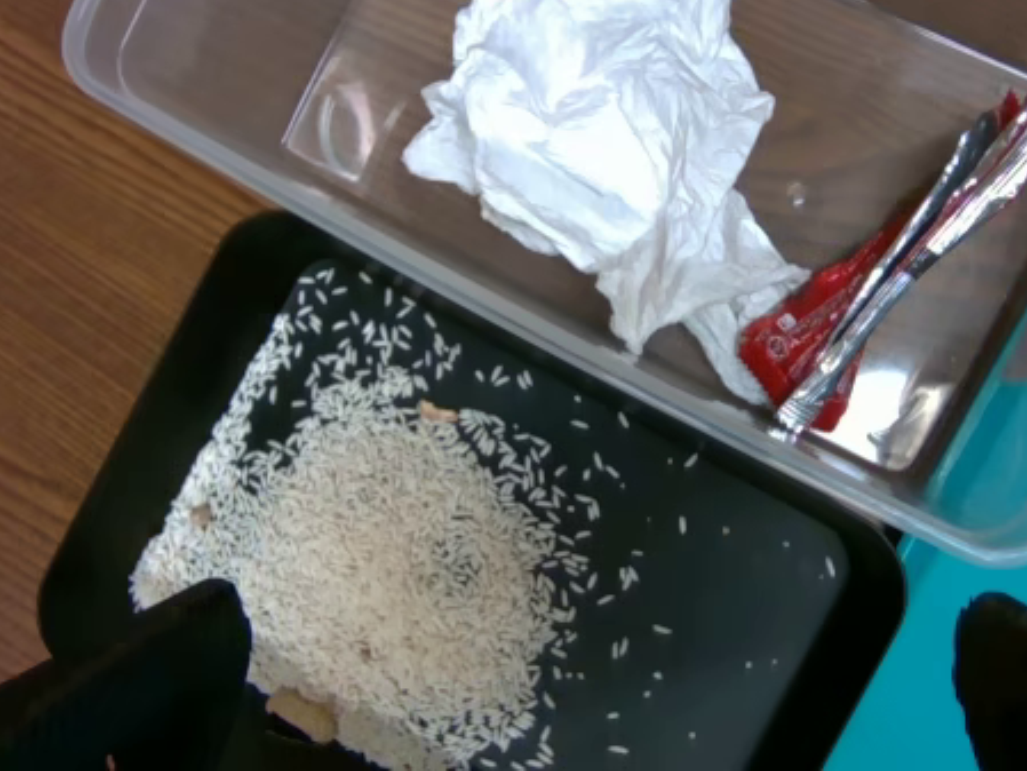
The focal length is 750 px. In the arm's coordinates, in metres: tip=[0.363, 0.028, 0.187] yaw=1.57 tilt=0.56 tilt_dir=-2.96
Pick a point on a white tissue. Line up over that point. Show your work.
White tissue: at (600, 106)
Spot straight below the gripper: (660, 498)
Gap right in the picture ≈ -0.020 m
Gap up in the picture ≈ 0.142 m
Picture right, in the arm's axes = (cos(yaw), sin(yaw)) = (cos(1.57), sin(1.57)) = (0.001, 1.000)
Picture up, in the arm's axes = (-sin(yaw), cos(yaw)) = (-1.000, 0.001)
Move = gap right × picture right + gap up × picture up = -0.020 × (0.001, 1.000) + 0.142 × (-1.000, 0.001) = (-0.142, -0.020) m
Target = tip + move = (0.363, 0.028) + (-0.142, -0.020) = (0.221, 0.008) m
Distance to move = √((-0.142)² + (-0.020)²) = 0.143 m
Lined up before the move (within 0.02 m)? 0.143 ≥ 0.02, so no
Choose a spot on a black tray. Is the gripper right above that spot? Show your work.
Black tray: at (737, 589)
Spot straight below the gripper: (660, 498)
Gap right in the picture ≈ 0.030 m
Gap up in the picture ≈ -0.033 m
Picture right, in the arm's axes = (cos(yaw), sin(yaw)) = (cos(1.57), sin(1.57)) = (0.001, 1.000)
Picture up, in the arm's axes = (-sin(yaw), cos(yaw)) = (-1.000, 0.001)
Move = gap right × picture right + gap up × picture up = 0.030 × (0.001, 1.000) + (-0.033) × (-1.000, 0.001) = (0.033, 0.030) m
Target = tip + move = (0.363, 0.028) + (0.033, 0.030) = (0.396, 0.058) m
Distance to move = √(0.033² + 0.030²) = 0.045 m
Lined up (within 0.02 m)? 0.045 ≥ 0.02, so no
